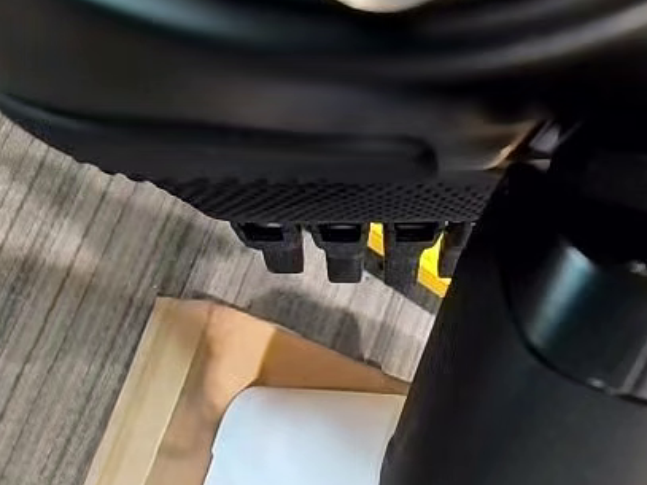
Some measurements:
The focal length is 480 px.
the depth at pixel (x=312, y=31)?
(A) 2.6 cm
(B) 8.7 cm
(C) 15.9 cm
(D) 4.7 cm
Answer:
D
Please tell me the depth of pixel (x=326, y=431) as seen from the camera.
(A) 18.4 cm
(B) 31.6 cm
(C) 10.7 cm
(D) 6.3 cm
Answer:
B
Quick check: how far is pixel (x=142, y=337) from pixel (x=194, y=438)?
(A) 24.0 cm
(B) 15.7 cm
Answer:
B
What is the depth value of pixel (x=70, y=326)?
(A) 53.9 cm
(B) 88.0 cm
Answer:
A
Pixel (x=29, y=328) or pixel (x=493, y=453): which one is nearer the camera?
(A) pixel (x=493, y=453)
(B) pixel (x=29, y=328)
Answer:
A
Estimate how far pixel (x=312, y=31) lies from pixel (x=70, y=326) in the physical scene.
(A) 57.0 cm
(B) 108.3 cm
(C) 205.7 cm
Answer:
A
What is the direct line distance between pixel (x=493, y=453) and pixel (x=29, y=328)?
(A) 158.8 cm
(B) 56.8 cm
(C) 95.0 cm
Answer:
B
